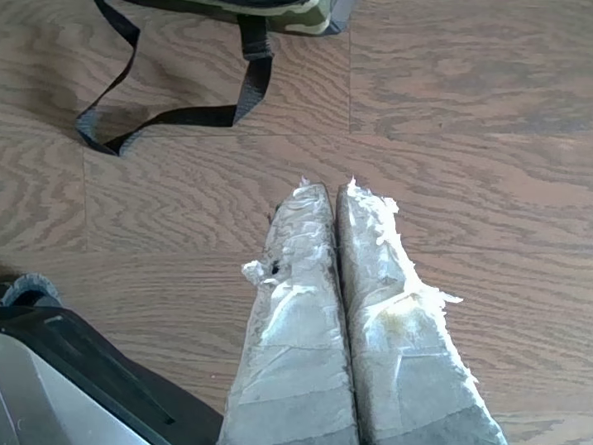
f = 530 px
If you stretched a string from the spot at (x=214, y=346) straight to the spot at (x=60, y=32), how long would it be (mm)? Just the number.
391

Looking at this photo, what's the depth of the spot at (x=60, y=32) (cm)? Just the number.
59

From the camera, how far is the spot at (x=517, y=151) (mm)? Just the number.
572

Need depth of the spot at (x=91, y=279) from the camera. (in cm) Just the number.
61

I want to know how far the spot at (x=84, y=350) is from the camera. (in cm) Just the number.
39

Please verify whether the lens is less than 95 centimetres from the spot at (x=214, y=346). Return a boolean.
true

